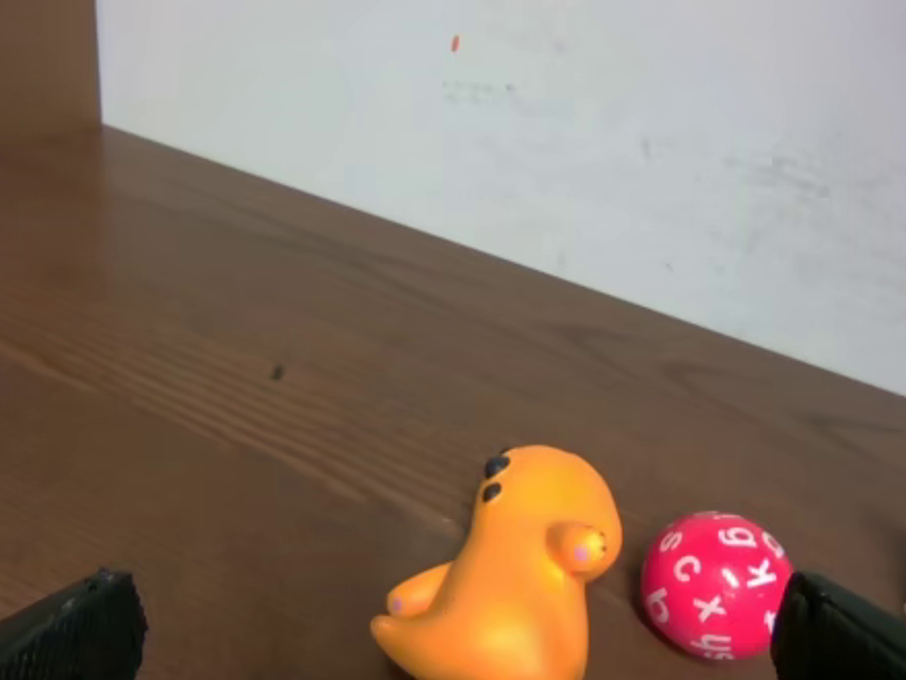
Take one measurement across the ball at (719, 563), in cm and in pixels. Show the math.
Real size ≈ 6.3 cm
Edges: (691, 653), (735, 515)
Size in pixels = √((735 − 691)² + (653 − 515)²) = 145 px
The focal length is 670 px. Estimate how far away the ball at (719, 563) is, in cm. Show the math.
Distance from the camera = focal length × real size ÷ size in pixels = 670 × 6.3 ÷ 145 = 29.1 cm
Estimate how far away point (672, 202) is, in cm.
55.5
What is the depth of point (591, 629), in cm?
30.4
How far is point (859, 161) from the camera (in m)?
0.500
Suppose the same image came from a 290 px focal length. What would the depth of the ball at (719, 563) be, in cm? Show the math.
Distance from the camera = focal length × real size ÷ size in pixels = 290 × 6.3 ÷ 145 = 12.6 cm
